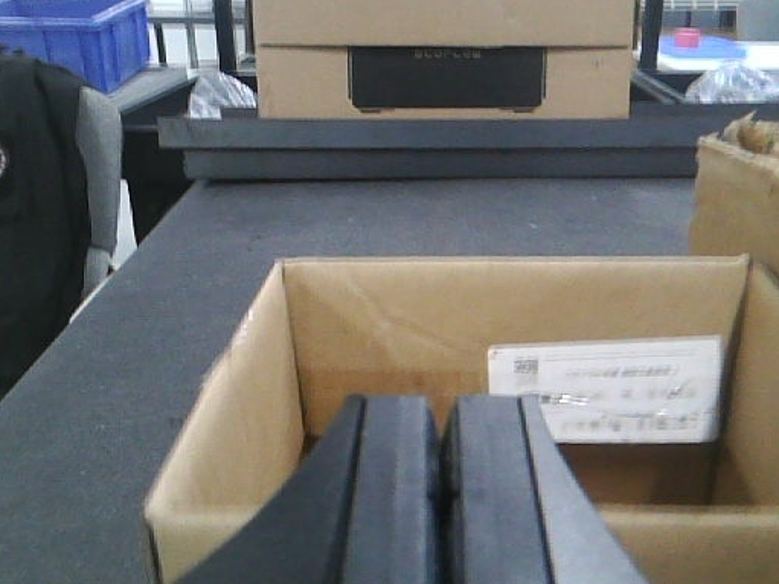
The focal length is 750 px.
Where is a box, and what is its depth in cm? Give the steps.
Pixel: (384, 26)
Endpoints: (255, 25), (633, 25)
Apparent size = 633 - 255 = 378 px
True size: about 47.2 cm
Distance = focal length * true size / apparent size = 750 * 47.2 / 378 = 93.7 cm
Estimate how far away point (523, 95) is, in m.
0.983
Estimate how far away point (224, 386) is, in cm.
24.8
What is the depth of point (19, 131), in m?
1.034
